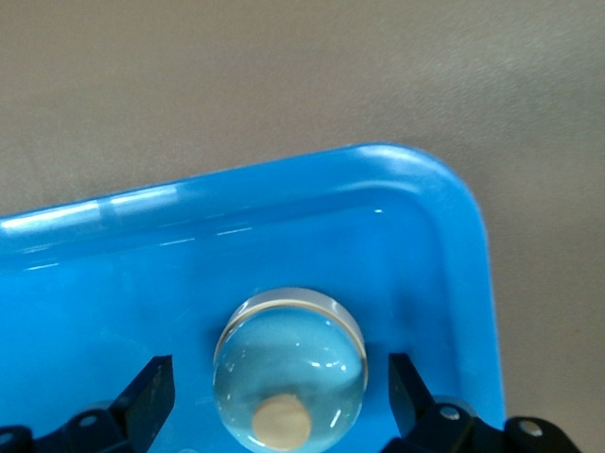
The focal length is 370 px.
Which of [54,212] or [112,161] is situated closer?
[54,212]

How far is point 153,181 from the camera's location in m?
0.153

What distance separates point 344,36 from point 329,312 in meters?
0.106

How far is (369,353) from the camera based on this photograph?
0.515ft

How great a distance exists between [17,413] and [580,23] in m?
0.293

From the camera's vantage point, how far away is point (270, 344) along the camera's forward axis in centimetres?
12.8

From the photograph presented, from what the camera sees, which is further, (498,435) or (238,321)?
(238,321)

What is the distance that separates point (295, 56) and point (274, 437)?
136 mm

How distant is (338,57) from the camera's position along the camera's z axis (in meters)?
0.139

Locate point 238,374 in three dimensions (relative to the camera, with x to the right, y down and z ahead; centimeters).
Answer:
(-2.3, 5.1, 12.7)

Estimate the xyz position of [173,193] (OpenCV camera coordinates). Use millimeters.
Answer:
(-43, -11, 120)

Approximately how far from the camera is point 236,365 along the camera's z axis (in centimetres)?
12.9

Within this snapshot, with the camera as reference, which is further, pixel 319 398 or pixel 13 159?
pixel 13 159

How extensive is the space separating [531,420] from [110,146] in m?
0.174

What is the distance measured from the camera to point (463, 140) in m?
0.141

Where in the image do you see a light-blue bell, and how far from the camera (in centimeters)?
[288, 369], 12.4 centimeters

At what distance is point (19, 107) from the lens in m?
0.151

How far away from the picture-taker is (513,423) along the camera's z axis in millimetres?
98
